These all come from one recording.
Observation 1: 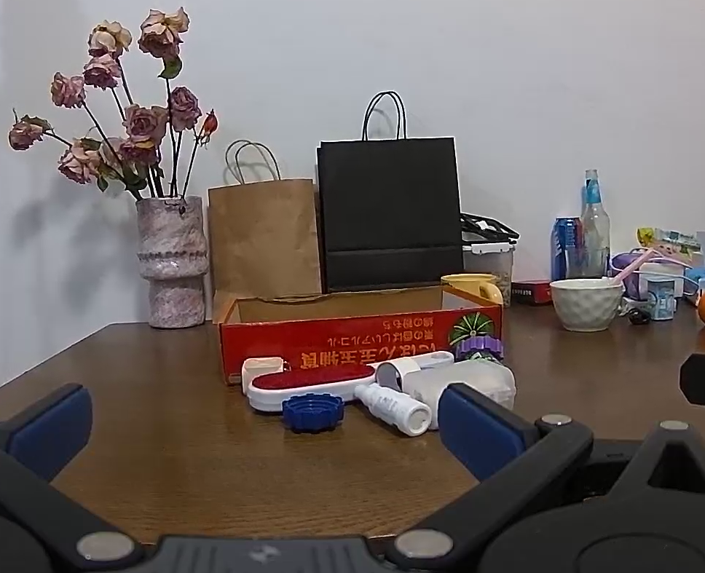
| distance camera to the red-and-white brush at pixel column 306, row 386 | 50 cm. |
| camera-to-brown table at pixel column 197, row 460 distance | 39 cm. |
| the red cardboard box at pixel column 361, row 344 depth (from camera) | 60 cm. |
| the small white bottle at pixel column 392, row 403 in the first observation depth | 45 cm. |
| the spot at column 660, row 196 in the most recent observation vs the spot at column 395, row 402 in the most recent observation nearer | The spot at column 395, row 402 in the most recent observation. |
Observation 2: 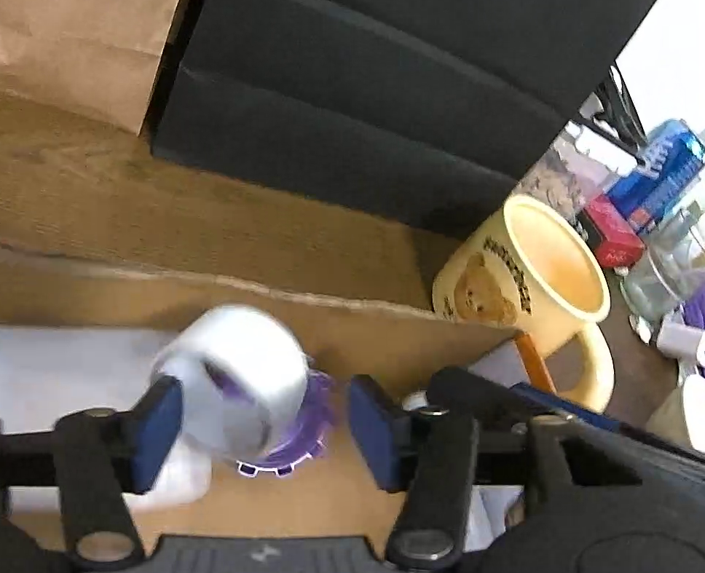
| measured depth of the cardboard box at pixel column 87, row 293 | 17 cm. |
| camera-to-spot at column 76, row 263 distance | 16 cm. |
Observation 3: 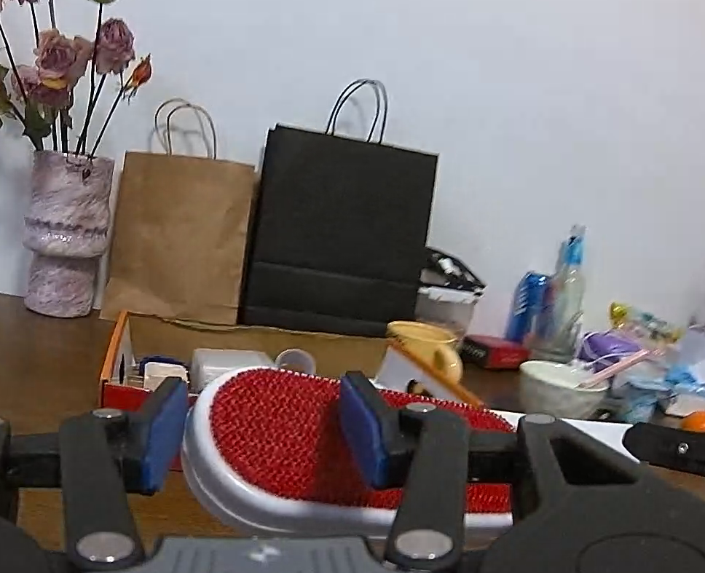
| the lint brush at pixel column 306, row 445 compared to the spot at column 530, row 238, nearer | The lint brush at pixel column 306, row 445. |
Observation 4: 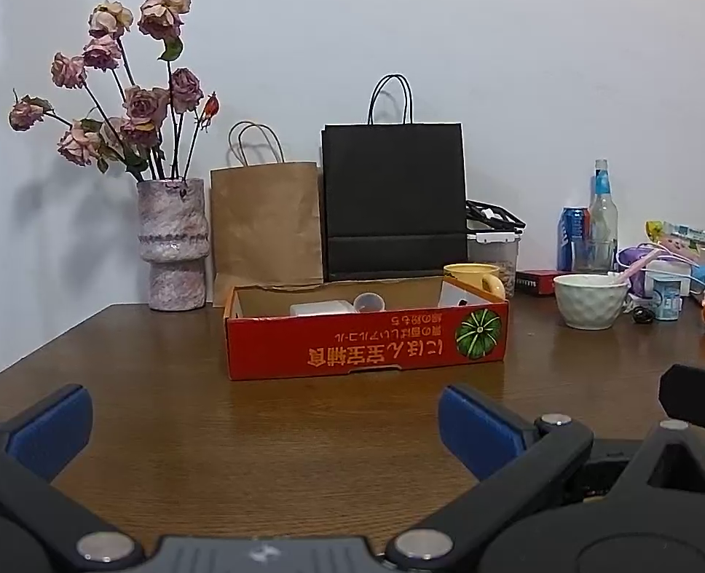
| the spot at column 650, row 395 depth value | 48 cm. |
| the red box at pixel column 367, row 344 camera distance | 60 cm. |
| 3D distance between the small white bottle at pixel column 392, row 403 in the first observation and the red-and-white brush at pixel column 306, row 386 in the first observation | 9 cm. |
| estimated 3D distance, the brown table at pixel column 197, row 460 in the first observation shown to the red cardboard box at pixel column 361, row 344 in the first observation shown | 26 cm. |
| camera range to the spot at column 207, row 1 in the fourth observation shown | 96 cm. |
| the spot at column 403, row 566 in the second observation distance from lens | 6 cm. |
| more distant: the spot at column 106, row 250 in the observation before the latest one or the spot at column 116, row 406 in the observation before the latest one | The spot at column 106, row 250 in the observation before the latest one. |
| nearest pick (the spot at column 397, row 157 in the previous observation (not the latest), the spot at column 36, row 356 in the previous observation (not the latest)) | The spot at column 36, row 356 in the previous observation (not the latest). |
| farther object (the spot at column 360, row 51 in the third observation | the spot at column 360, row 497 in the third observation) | The spot at column 360, row 51 in the third observation. |
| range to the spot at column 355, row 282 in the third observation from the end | 33 cm. |
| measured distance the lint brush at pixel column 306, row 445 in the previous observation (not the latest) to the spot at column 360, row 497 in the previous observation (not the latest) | 2 cm. |
